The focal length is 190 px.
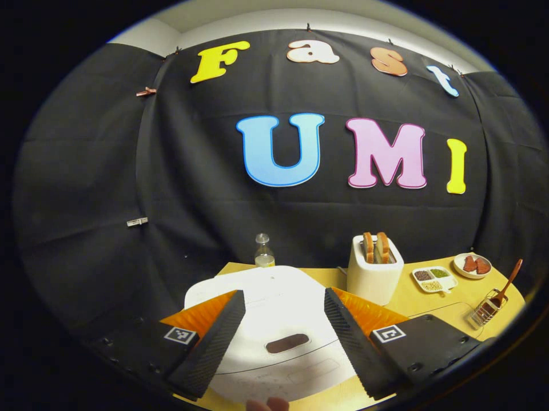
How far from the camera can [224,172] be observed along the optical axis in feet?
2.168

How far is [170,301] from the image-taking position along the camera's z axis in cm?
76.7

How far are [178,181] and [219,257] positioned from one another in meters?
0.407

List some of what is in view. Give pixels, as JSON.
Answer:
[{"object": "white rice cooker", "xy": [274, 302]}]

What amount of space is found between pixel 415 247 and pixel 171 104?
129.7cm

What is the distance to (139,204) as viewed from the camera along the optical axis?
2.243 ft

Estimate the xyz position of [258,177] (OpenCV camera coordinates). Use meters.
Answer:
(-0.059, -0.113, 0.648)

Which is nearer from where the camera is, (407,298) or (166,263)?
(407,298)

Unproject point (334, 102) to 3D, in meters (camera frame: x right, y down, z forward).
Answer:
(0.219, -0.439, 0.558)

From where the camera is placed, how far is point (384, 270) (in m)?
0.332

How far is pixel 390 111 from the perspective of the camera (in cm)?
52.0

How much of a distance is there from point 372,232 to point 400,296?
308 mm

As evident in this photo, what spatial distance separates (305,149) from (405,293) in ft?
2.081

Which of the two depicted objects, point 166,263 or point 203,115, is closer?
point 203,115

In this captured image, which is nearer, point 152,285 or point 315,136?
point 315,136

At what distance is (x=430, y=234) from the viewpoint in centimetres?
55.4

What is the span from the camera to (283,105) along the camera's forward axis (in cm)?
58.5

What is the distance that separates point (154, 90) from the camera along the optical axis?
606 millimetres
